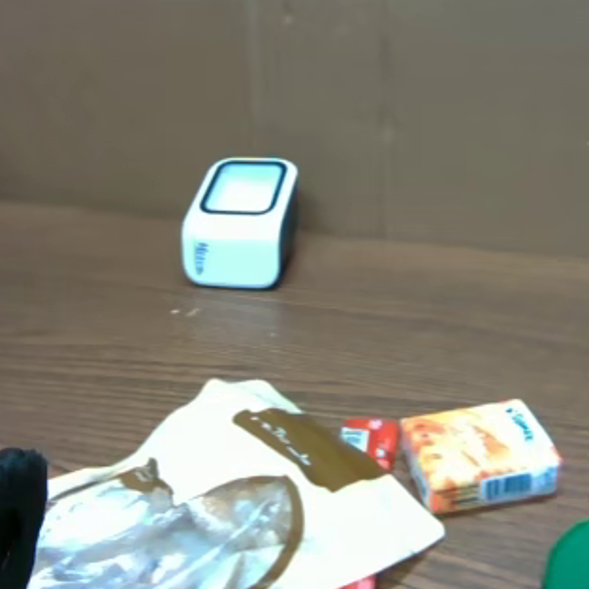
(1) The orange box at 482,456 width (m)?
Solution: 0.054
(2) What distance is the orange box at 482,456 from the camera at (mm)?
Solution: 321
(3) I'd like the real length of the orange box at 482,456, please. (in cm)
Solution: 7.8
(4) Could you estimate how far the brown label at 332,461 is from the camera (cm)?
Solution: 32.1
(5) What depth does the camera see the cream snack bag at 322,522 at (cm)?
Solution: 28.0
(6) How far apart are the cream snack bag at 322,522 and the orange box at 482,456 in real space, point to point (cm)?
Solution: 9.4
